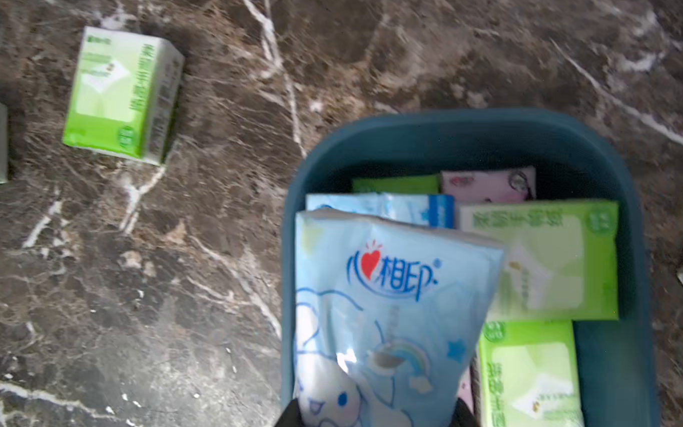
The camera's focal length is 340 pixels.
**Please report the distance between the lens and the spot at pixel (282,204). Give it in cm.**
Roughly 23.1 cm.

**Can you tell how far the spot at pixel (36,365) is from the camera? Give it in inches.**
Roughly 9.8 in.

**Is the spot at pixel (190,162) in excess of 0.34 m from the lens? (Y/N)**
N.

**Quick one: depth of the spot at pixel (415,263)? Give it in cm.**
Roughly 7.4 cm.

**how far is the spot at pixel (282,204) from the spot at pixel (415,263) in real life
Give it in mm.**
Roughly 167 mm.

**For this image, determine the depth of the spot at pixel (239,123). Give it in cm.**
Roughly 23.9 cm.

